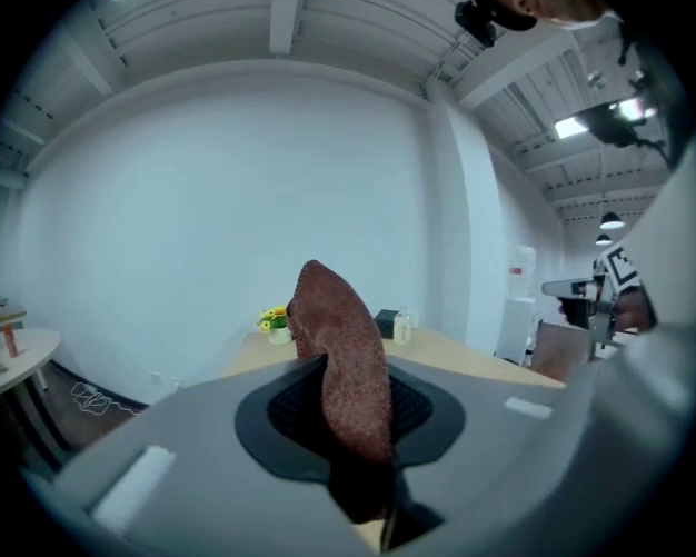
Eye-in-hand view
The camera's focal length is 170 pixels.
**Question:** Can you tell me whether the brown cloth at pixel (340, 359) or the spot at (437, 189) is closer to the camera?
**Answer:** The brown cloth at pixel (340, 359), I think.

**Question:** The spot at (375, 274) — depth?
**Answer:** 101.7 centimeters or so.

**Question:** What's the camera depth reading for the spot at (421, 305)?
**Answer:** It's roughly 115.0 centimeters from the lens.

